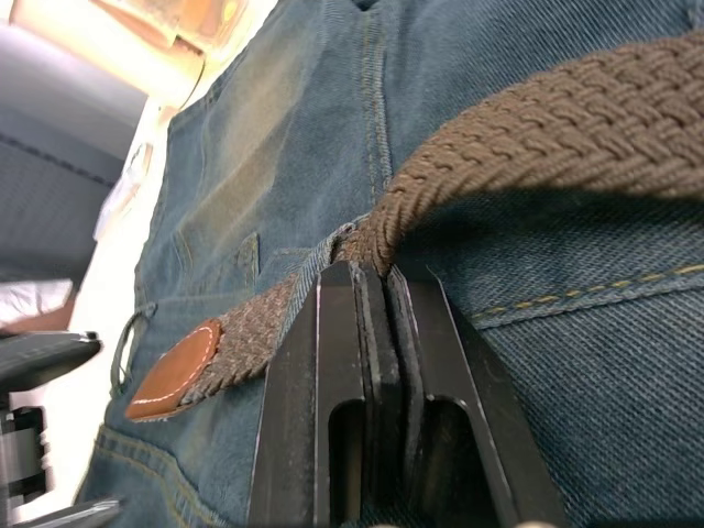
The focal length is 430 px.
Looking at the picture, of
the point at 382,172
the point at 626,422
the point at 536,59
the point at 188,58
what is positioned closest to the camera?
the point at 626,422

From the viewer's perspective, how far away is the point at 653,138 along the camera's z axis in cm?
6.4

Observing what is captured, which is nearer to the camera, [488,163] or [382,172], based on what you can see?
[488,163]

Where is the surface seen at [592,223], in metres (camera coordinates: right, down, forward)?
(0.043, -0.006, 0.076)

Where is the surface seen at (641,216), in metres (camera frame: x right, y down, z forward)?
(0.049, -0.007, 0.071)

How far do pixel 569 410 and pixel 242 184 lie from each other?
0.188 metres

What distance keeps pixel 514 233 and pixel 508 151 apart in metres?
0.019

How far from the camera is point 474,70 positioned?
105mm

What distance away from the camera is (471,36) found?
4.31 inches

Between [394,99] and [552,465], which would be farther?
[394,99]

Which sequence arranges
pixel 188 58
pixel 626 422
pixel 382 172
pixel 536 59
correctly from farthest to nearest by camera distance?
pixel 188 58 > pixel 382 172 > pixel 536 59 > pixel 626 422

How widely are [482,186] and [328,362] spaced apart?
0.136ft

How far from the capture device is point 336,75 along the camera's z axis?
17.1cm

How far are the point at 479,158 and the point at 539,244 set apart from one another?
0.021m

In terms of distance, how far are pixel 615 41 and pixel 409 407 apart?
3.05 inches

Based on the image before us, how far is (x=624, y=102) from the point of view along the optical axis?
0.067 metres

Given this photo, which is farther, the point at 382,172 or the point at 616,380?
the point at 382,172

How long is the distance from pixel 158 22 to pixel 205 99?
0.313ft

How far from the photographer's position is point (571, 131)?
2.68 inches

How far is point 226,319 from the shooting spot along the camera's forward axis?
0.148m

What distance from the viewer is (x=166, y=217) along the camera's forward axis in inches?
14.36

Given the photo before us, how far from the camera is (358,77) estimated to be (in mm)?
158

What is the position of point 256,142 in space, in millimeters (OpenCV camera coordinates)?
(-51, -65, 236)
